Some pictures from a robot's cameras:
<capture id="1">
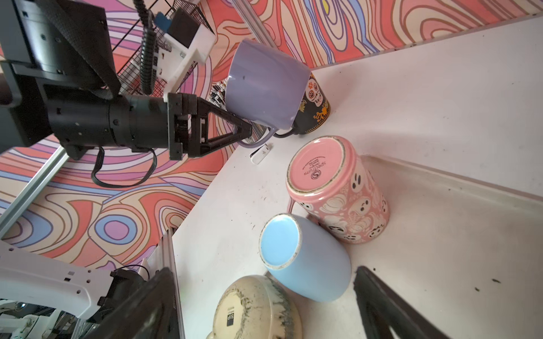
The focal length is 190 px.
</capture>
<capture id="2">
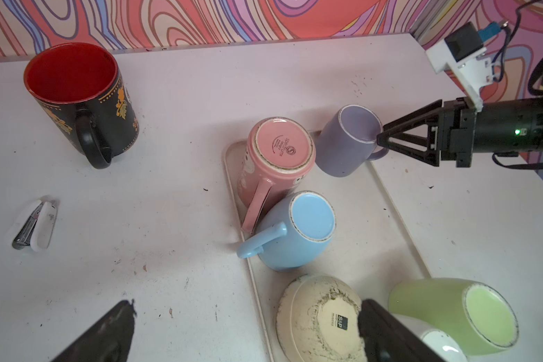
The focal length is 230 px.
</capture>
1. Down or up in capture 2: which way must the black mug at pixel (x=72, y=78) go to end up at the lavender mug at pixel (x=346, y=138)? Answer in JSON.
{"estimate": "down"}
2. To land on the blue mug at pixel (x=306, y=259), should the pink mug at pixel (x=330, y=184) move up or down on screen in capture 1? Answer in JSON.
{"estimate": "down"}
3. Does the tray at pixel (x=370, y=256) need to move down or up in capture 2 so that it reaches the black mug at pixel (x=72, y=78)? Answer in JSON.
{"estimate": "up"}
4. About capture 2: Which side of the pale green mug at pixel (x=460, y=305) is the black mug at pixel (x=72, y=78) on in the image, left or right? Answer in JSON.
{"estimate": "left"}
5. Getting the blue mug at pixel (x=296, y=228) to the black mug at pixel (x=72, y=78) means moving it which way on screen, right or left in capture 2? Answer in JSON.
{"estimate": "left"}
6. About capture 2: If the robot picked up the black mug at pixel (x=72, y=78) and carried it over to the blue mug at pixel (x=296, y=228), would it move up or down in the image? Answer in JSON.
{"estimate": "down"}
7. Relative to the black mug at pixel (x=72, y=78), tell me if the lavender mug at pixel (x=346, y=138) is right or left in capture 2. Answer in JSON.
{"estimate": "right"}
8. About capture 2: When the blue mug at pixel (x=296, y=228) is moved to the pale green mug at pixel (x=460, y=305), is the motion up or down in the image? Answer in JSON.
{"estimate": "down"}
